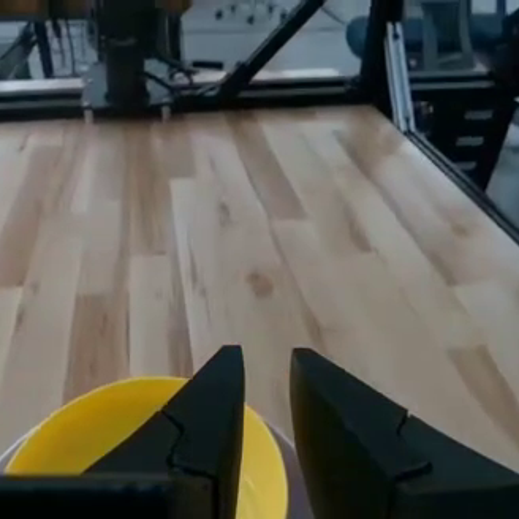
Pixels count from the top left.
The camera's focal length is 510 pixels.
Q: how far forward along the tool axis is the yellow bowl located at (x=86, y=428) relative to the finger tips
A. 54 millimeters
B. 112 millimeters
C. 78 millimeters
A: B. 112 millimeters
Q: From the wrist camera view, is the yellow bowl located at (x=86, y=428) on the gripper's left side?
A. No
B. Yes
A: B. Yes
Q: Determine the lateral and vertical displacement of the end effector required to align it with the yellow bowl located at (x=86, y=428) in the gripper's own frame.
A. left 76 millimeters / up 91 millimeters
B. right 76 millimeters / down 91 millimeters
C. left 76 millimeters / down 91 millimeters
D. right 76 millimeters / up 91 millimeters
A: C. left 76 millimeters / down 91 millimeters
